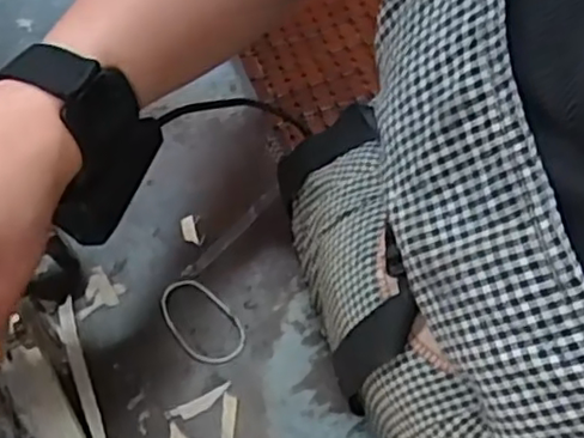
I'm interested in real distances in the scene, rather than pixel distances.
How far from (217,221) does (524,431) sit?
11.58 inches

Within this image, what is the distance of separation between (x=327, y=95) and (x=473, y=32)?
1.670 ft

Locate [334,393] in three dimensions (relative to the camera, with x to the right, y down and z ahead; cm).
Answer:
(2.5, 10.4, 44.4)

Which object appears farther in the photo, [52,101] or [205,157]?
[205,157]

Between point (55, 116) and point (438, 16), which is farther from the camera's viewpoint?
point (55, 116)

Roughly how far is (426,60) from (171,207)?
278 mm

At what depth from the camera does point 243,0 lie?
37.2 centimetres

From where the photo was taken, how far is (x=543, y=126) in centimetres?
22.1

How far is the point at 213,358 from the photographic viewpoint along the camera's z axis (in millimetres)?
453

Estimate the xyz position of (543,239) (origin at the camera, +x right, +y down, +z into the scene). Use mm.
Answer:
(74, 6, 216)

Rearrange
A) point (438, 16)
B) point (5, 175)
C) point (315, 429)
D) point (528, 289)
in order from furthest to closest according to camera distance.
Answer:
point (315, 429)
point (5, 175)
point (438, 16)
point (528, 289)

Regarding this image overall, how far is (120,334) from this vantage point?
0.461m

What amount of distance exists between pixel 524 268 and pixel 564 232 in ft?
0.053

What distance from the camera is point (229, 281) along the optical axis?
47.1cm

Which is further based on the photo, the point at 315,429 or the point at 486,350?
the point at 315,429

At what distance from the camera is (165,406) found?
1.452ft

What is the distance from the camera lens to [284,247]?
0.477 m

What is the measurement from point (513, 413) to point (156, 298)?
286 mm

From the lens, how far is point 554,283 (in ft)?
0.698

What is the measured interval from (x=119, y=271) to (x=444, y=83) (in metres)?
0.293

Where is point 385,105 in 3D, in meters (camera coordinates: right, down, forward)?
(0.034, -0.041, 0.270)

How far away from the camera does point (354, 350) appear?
0.348 metres

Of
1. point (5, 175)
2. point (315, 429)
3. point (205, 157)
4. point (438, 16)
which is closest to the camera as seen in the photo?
point (438, 16)
